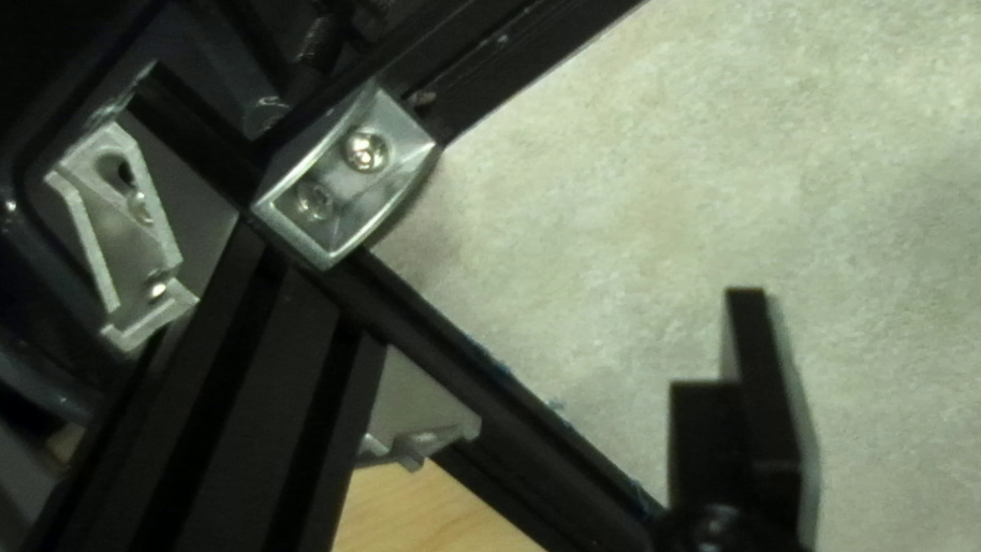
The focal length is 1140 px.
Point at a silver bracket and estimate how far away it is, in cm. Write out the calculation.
Position in the image: (347, 173)
Edges: (281, 238), (407, 112)
Span in the image = √((407 - 281)² + (238 - 112)²) = 178 px
True span ≈ 3.5 cm
Distance = focal length · true span / span in the image = 1140 · 3.5 / 178 = 22.4 cm
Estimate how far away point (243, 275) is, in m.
0.21
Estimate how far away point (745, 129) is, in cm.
22.9
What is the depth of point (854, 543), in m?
0.31
